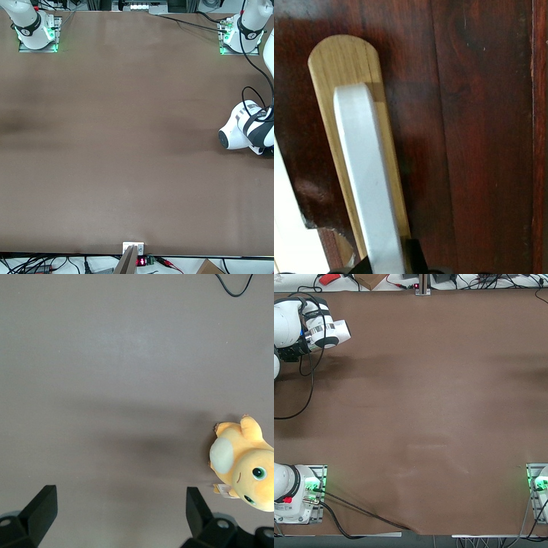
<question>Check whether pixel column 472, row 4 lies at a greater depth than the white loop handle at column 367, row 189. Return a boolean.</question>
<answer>True</answer>
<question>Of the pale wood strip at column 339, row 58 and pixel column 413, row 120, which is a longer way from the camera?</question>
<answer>pixel column 413, row 120</answer>
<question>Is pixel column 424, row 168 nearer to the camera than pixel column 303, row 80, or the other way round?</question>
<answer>pixel column 303, row 80</answer>
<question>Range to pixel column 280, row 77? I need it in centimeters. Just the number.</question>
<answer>19.7</answer>
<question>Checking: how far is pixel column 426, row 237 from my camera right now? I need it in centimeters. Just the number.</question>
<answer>25.3</answer>
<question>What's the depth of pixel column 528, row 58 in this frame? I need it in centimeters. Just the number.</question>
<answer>22.3</answer>
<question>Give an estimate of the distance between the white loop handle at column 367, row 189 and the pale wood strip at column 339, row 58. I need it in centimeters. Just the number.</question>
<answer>6.3</answer>
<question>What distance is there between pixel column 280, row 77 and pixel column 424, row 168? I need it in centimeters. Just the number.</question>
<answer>12.5</answer>
